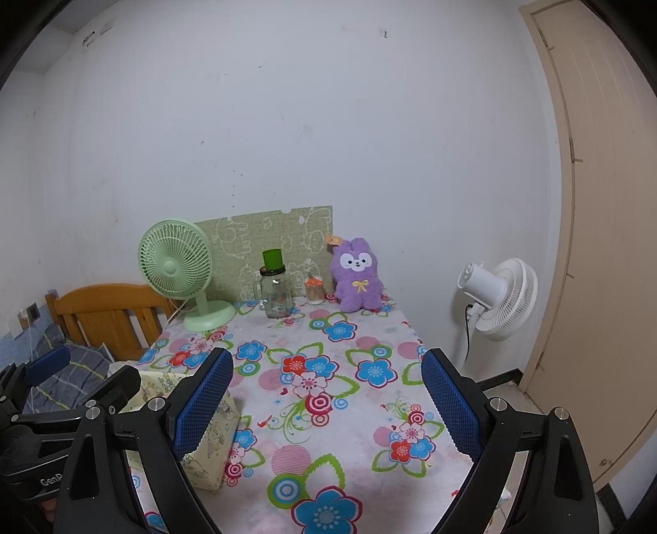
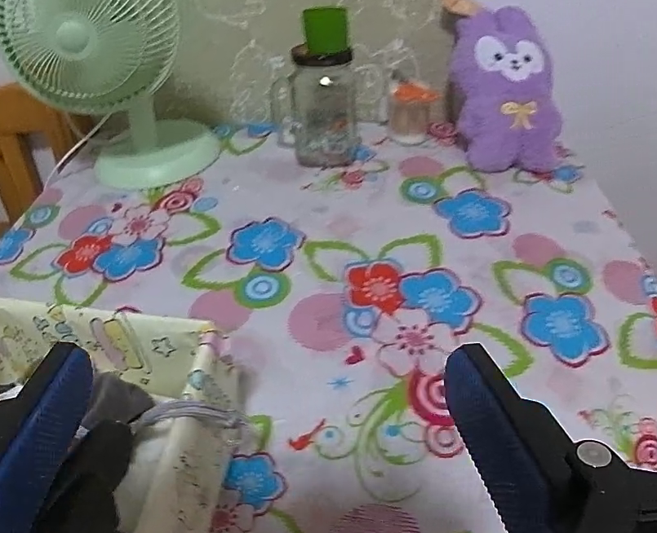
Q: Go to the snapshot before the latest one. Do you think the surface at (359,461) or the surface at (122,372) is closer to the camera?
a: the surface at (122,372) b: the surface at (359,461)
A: a
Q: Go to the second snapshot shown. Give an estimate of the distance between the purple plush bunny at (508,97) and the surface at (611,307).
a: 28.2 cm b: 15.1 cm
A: a
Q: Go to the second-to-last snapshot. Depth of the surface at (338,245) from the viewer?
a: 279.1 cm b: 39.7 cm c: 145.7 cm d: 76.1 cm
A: d
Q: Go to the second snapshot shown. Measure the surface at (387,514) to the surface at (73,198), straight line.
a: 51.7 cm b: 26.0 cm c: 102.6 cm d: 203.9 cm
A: a
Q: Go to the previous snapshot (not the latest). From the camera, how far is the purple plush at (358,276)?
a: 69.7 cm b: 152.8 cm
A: a
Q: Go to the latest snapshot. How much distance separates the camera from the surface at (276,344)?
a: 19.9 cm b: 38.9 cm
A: b
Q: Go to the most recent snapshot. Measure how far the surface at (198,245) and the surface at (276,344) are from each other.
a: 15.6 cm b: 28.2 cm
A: a
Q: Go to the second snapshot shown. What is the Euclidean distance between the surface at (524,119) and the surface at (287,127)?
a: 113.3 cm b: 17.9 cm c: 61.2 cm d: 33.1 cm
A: d
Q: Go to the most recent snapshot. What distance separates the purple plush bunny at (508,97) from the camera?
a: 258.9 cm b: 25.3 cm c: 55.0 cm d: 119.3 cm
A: c
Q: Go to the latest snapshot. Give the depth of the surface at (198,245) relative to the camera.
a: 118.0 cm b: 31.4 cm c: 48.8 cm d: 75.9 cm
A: c
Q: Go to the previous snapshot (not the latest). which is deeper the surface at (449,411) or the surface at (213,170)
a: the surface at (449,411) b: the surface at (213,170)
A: b
